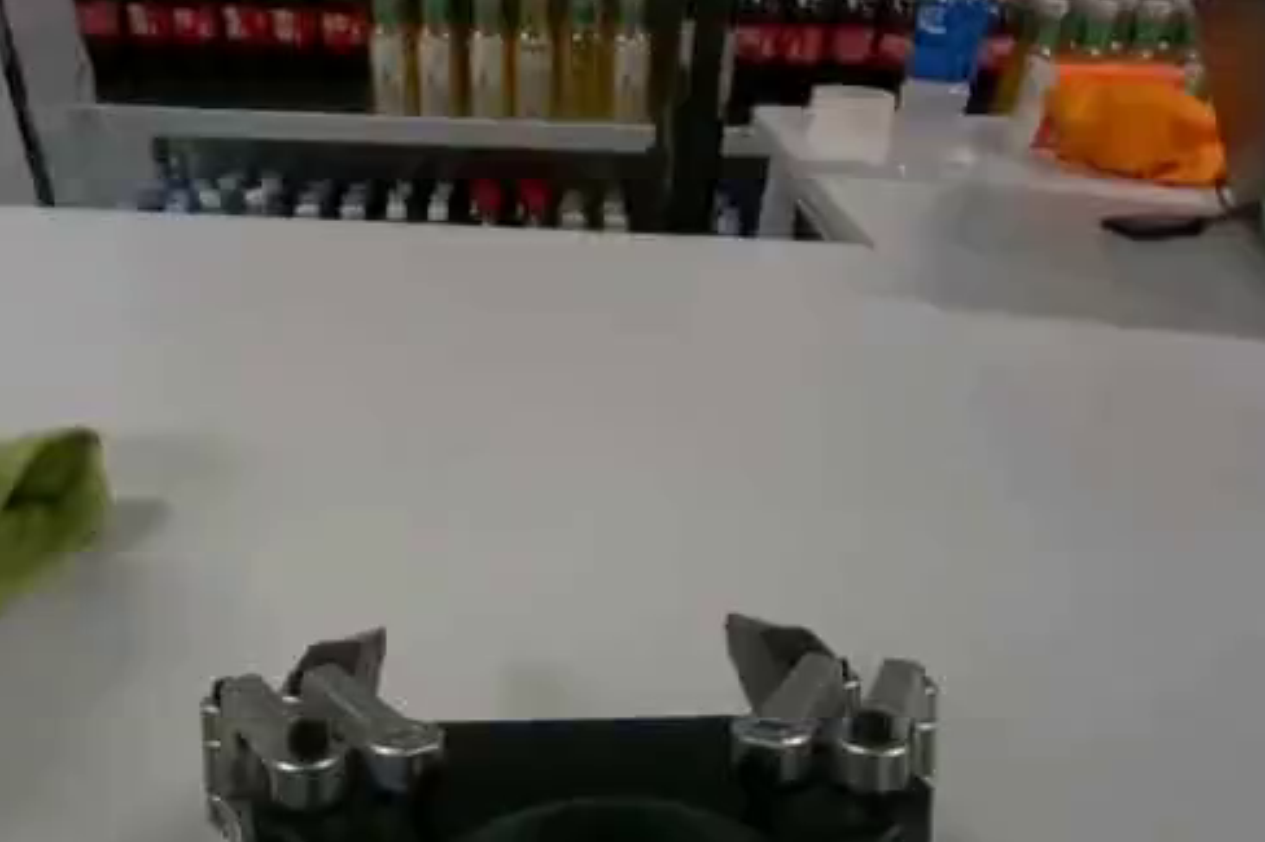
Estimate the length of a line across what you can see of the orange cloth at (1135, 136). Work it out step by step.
Real size ≈ 10.2 cm
Endpoints: (1130, 176), (1144, 81)
Apparent size = √((1144 - 1130)² + (176 - 81)²) = 96 px
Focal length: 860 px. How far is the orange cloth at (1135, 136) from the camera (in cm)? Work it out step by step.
Distance from the camera = focal length × real size / apparent size = 860 × 10.2 / 96 = 91.4 cm
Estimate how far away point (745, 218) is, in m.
1.409
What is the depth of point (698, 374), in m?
0.474
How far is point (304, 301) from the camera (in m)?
0.539
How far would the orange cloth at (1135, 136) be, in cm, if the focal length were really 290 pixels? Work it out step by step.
Distance from the camera = focal length × real size / apparent size = 290 × 10.2 / 96 = 30.8 cm
